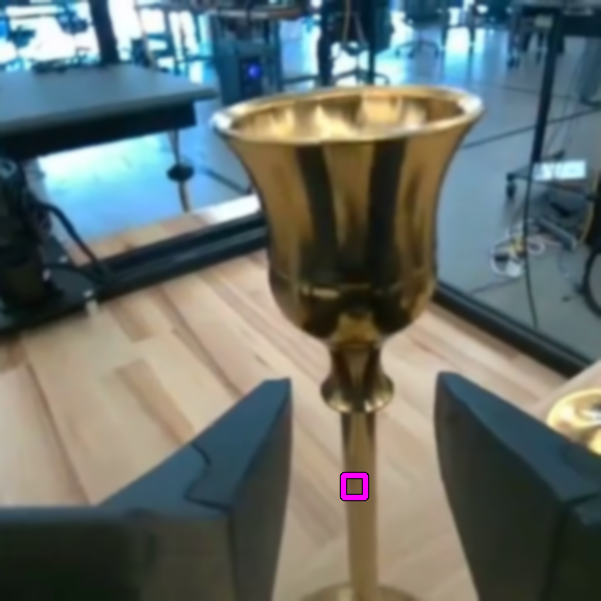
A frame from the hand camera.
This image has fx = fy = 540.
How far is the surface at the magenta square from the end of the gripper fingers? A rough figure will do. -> around 18 mm
